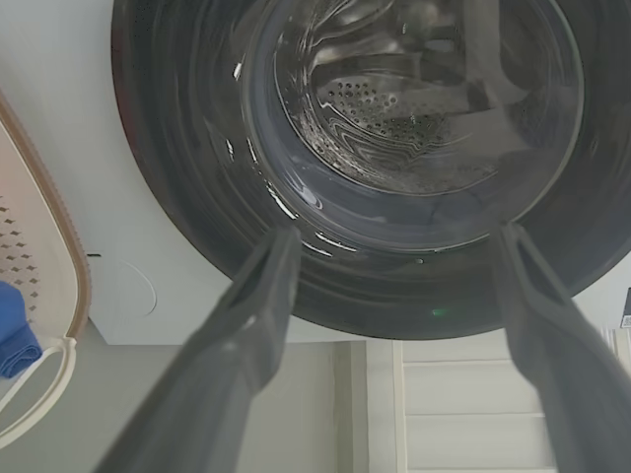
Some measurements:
40 cm — is the surface at (378, 241) closer than that to the camera? (Y/N)
N

What's the z-distance of the surface at (210, 146) from the camera? Reply in plain English.
46.7 cm.

Give me the depth of the surface at (21, 216). Reply in plain English.
Close to 51.0 cm.

camera to the surface at (624, 135) distance pls
Reply in plain English.
Roughly 37.1 cm.

How far from the camera would you say the surface at (602, 88) is? Reply in plain English.
36.4 cm or so.

